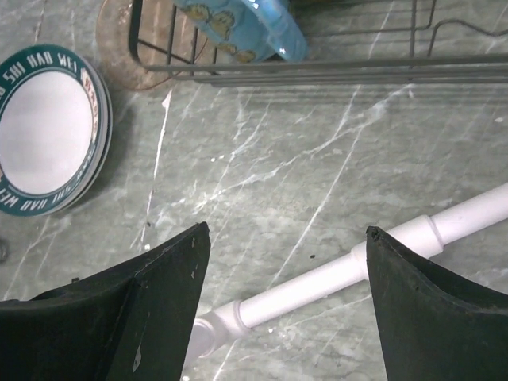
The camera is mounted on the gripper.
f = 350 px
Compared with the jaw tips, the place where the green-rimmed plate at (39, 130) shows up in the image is higher.
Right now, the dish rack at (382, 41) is 25.2 cm from the gripper tips.
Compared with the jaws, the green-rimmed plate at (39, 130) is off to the left.
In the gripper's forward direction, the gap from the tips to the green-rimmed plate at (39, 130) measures 23.6 cm.
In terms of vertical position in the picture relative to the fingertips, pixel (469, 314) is further down.
